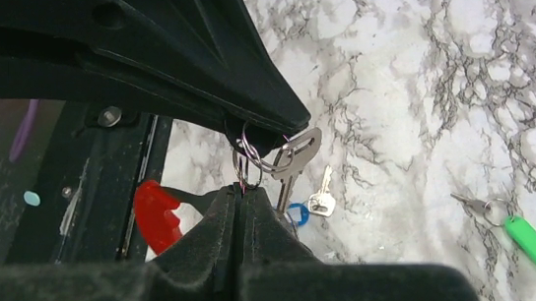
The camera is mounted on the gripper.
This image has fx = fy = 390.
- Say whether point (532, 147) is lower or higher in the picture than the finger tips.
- Higher.
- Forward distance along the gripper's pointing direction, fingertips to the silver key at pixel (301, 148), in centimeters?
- Approx. 1.3 cm.
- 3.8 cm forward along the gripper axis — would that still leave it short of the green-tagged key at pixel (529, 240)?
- Yes.
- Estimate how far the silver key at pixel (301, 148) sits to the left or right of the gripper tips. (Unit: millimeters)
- Right 21 mm.
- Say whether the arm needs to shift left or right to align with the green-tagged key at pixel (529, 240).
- Right.
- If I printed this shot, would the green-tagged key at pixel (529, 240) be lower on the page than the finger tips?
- Yes.
